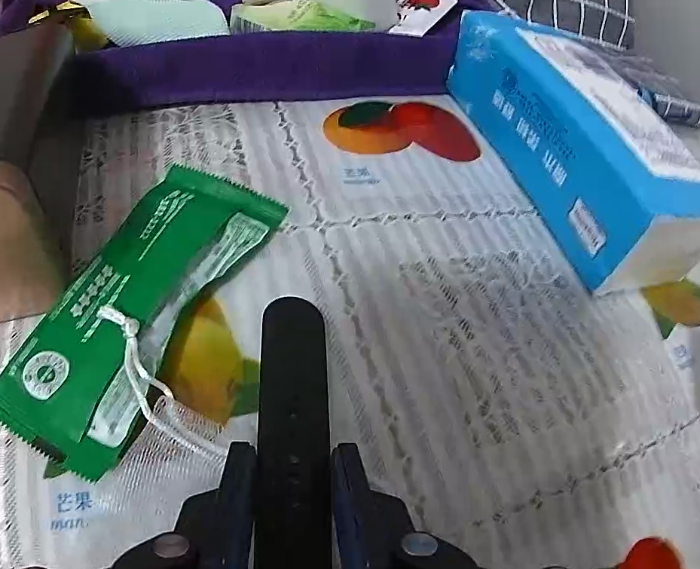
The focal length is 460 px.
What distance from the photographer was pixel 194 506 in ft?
0.286

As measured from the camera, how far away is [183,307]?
144mm

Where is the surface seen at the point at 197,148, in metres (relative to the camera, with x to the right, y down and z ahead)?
(-0.068, -0.064, 0.198)

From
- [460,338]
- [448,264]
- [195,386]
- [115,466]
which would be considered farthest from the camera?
[448,264]

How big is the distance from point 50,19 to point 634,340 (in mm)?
356

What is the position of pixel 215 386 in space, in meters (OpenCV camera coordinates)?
(-0.041, 0.031, 0.134)

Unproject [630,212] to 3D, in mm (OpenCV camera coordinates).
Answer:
(107, -30, 152)

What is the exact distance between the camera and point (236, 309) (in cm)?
15.2

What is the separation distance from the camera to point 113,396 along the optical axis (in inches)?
4.76

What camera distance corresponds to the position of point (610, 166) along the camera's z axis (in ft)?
0.515

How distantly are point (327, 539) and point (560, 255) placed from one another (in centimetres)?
15.8

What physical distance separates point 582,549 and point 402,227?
138mm

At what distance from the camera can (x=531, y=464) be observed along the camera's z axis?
0.135 metres

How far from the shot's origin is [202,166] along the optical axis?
19.2 cm

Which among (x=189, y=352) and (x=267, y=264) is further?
(x=267, y=264)

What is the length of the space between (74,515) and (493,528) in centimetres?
12.4

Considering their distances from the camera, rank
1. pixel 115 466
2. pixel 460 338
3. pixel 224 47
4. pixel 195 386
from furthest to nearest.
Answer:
pixel 224 47
pixel 460 338
pixel 195 386
pixel 115 466

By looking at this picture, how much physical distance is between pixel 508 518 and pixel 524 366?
55 mm

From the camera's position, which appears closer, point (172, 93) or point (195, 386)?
point (195, 386)

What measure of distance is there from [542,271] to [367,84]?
13.6 cm

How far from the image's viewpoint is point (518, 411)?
5.72 inches

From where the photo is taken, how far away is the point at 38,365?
121 millimetres

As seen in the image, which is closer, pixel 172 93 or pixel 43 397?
pixel 43 397
